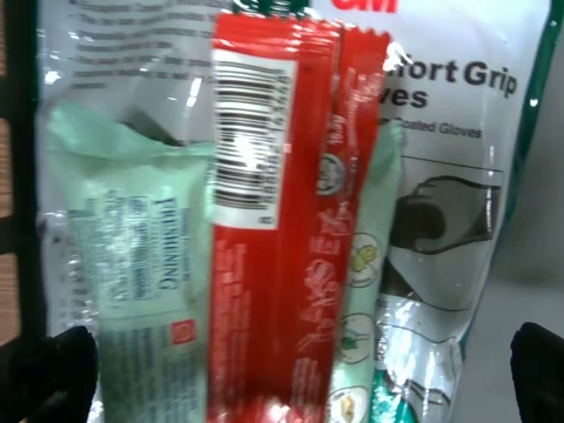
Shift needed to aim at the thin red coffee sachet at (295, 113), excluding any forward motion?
Left: 0.2 cm, up: 5.8 cm.

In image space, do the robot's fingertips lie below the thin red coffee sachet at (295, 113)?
Yes.

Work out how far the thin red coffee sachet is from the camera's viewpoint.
About 7.0 cm.

